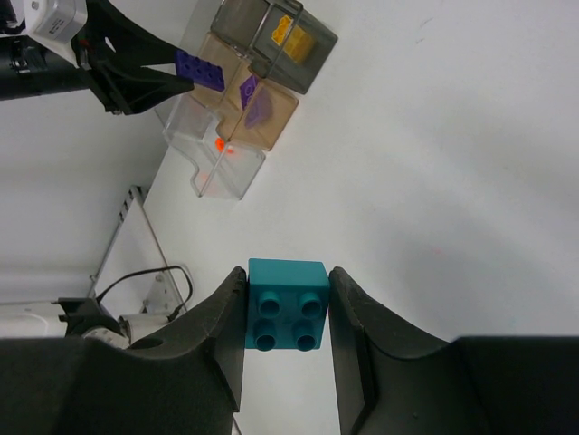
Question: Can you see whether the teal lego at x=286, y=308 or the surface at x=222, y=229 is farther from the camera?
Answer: The surface at x=222, y=229, it's more distant.

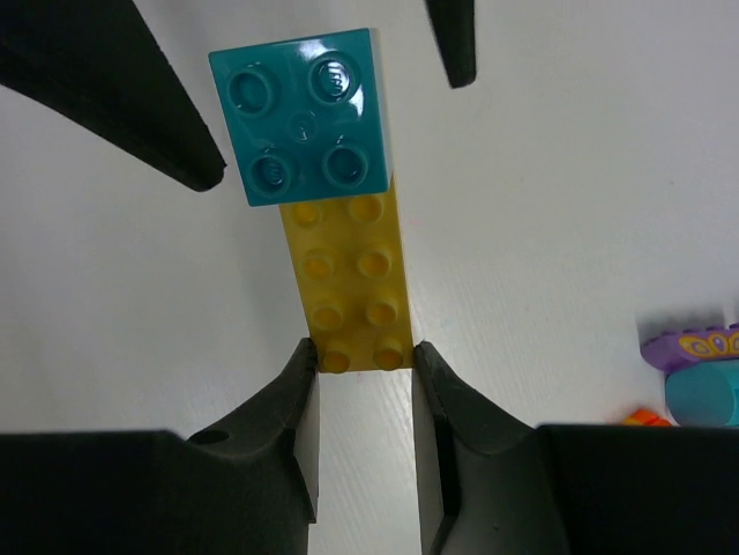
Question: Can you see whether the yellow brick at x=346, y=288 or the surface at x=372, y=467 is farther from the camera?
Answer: The surface at x=372, y=467, it's more distant.

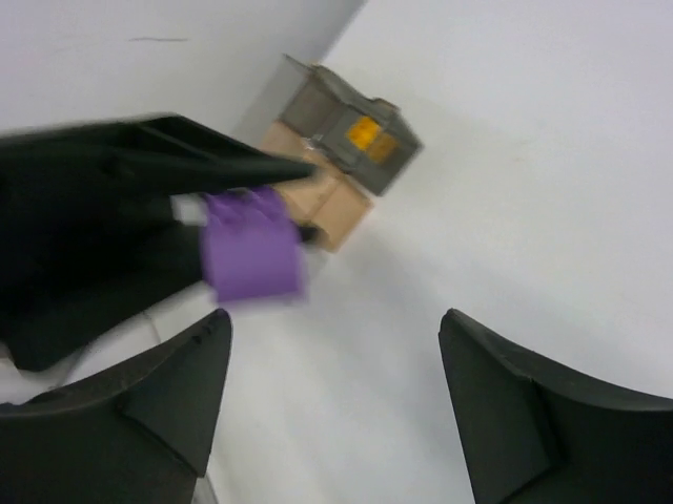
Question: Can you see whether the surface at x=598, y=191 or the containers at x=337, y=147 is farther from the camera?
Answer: The containers at x=337, y=147, it's more distant.

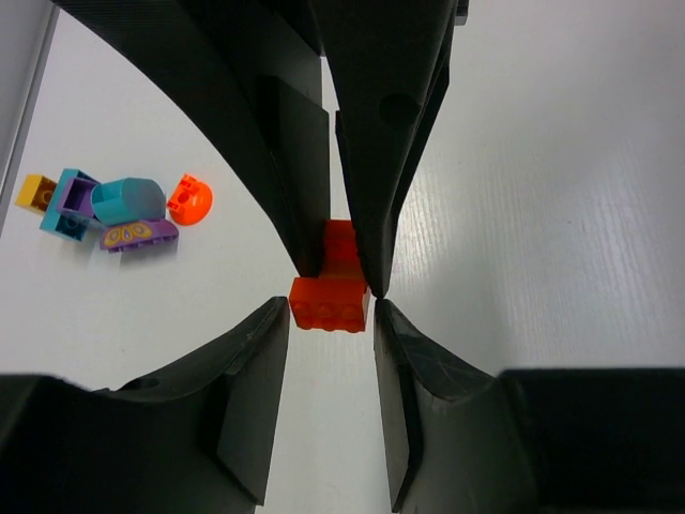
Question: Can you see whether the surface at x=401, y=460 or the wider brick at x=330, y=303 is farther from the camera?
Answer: The wider brick at x=330, y=303, it's more distant.

